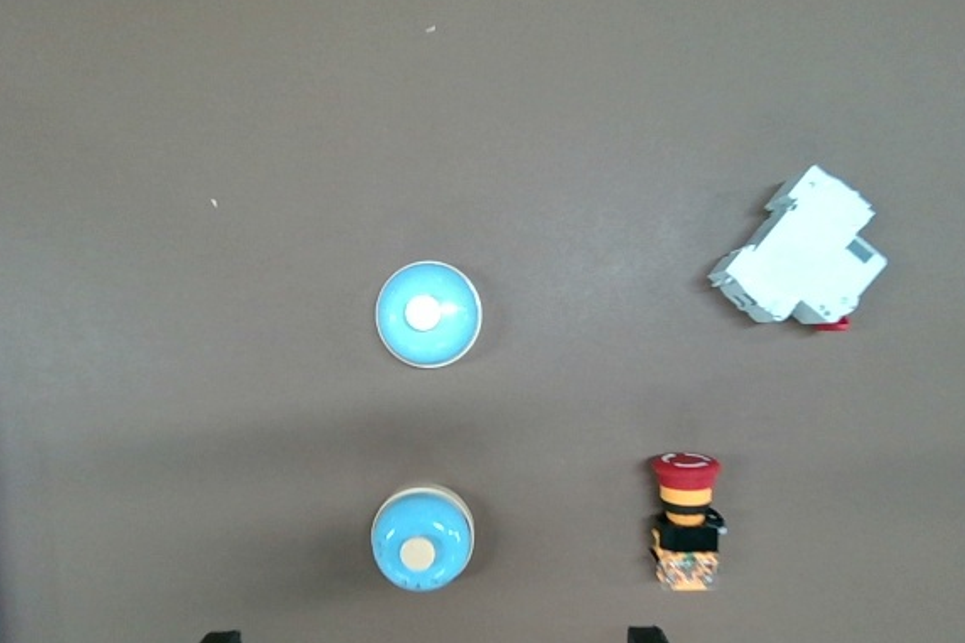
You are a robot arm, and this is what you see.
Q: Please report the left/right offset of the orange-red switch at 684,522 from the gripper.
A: right by 13.3 cm
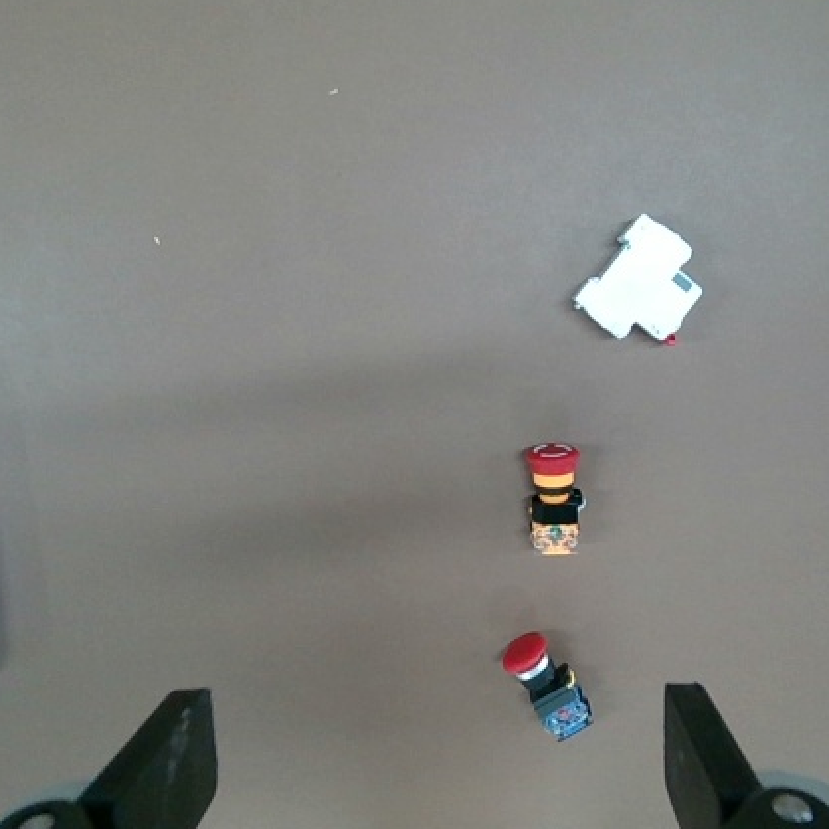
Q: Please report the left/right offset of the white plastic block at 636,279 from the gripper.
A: right by 11.4 cm
